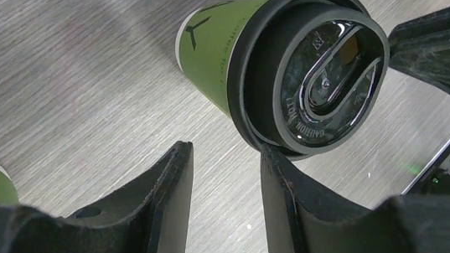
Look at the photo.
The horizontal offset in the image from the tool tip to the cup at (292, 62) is 2.9 centimeters to the right.
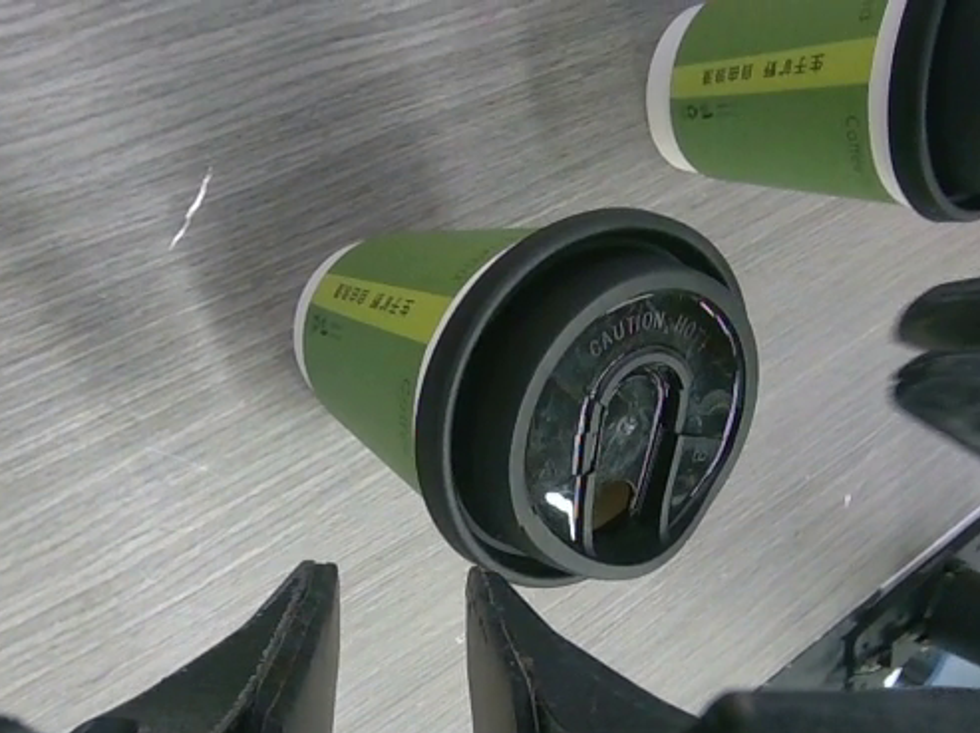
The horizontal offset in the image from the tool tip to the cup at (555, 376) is 3.1 centimeters to the right.
